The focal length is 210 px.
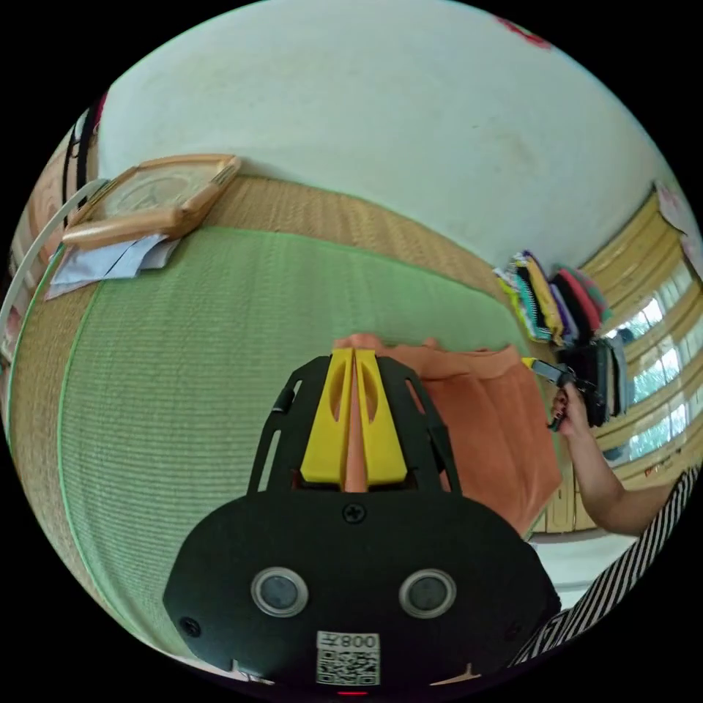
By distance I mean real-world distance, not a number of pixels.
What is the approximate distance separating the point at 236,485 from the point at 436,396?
1.180 feet

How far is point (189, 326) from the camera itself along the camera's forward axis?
0.27 meters

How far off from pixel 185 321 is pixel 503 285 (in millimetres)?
1303

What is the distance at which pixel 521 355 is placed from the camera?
2.276 ft

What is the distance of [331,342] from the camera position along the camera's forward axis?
364 mm

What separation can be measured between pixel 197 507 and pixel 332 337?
1.125ft

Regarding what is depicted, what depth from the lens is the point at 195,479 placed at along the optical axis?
19.7cm

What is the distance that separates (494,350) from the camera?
59.6 centimetres

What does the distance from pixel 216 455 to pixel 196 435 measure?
1.55 inches

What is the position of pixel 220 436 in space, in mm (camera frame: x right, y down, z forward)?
(-183, 105, 237)

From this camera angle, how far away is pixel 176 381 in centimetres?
23.5

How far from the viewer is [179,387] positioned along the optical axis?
23.4 cm

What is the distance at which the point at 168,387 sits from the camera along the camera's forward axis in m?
0.23

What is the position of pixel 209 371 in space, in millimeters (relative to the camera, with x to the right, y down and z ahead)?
(-215, 19, 263)

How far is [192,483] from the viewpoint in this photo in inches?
7.61

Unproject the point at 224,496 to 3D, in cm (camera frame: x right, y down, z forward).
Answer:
(-17.2, 18.1, 20.5)

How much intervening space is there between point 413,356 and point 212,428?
35.0 cm
